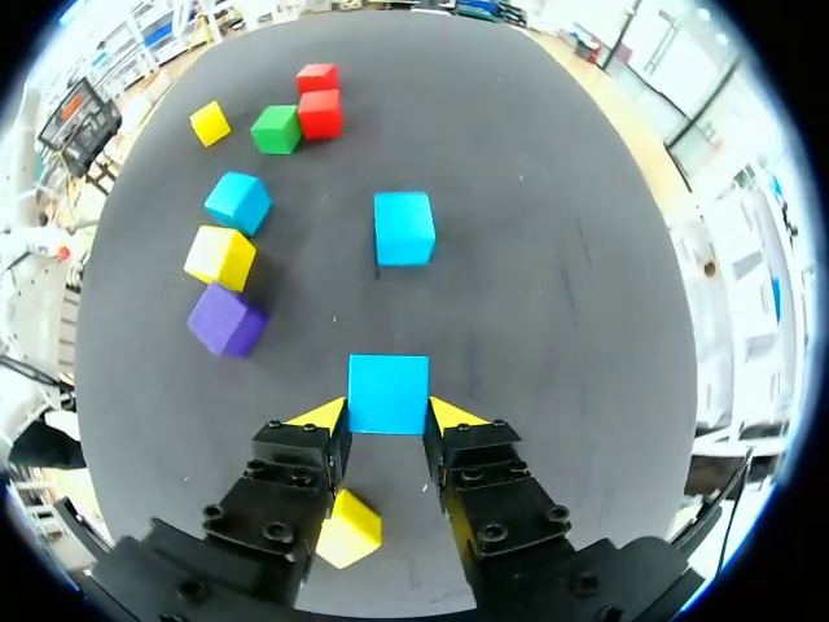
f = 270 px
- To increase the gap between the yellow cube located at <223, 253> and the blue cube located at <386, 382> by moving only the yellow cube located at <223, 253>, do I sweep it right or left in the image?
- left
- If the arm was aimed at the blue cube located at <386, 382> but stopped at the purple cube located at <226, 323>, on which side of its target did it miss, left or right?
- left
